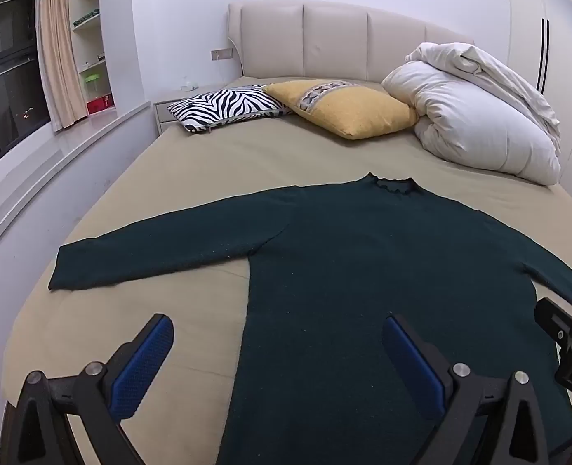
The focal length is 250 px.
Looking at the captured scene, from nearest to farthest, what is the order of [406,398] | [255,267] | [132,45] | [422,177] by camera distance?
[406,398] → [255,267] → [422,177] → [132,45]

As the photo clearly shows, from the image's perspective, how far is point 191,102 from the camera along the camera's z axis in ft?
2.19

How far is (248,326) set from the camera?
227 mm

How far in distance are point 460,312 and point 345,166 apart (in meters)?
0.36

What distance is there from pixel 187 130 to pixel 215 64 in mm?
1398

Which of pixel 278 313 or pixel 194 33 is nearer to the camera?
pixel 278 313

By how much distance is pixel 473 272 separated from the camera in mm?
286

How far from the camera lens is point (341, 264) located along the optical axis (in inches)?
11.22

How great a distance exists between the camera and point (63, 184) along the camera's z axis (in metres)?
0.84

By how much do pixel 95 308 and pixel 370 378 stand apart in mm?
324

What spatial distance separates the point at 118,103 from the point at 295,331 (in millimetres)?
2032

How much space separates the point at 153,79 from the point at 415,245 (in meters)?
1.97

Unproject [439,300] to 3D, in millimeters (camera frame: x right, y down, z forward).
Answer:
(181, 78, 250)

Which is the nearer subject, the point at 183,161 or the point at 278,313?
the point at 278,313

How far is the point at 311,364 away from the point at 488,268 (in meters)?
0.30

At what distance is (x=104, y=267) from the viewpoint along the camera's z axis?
28.1 cm

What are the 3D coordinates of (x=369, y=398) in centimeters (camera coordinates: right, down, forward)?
(7.5, 14.3, 17.7)

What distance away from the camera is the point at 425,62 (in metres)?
0.62

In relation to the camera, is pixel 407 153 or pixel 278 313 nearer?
pixel 278 313

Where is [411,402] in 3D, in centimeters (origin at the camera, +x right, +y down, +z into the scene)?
(11.5, 15.1, 16.9)

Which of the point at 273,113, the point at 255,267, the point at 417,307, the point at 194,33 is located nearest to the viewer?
the point at 417,307

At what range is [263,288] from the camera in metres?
0.27

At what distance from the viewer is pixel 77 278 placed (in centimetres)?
26.5
